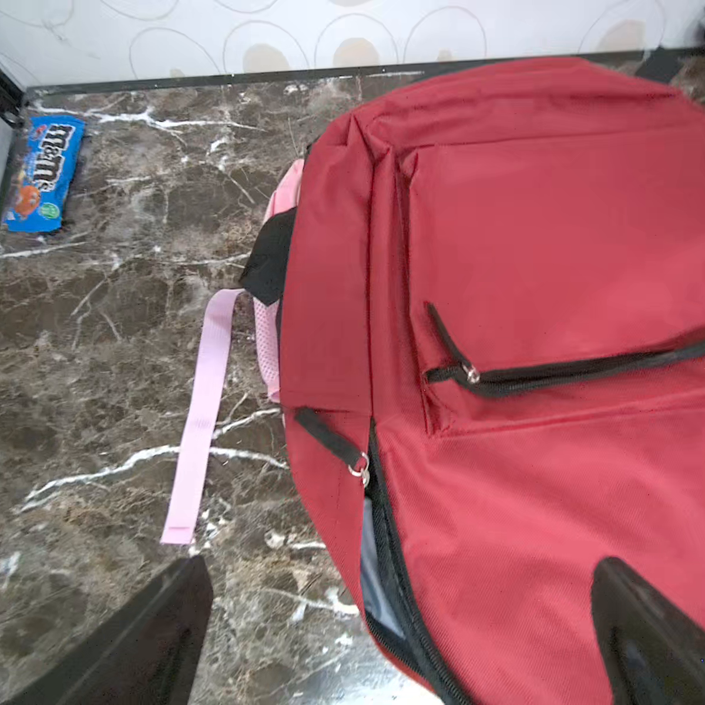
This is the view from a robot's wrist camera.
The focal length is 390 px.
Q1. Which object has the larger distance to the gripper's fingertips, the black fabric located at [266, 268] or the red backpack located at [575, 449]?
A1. The black fabric

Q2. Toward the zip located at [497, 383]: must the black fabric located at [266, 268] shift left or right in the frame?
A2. Right

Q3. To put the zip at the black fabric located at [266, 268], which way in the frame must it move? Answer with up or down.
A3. Up

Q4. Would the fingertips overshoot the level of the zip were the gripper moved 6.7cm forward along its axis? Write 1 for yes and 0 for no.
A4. 0

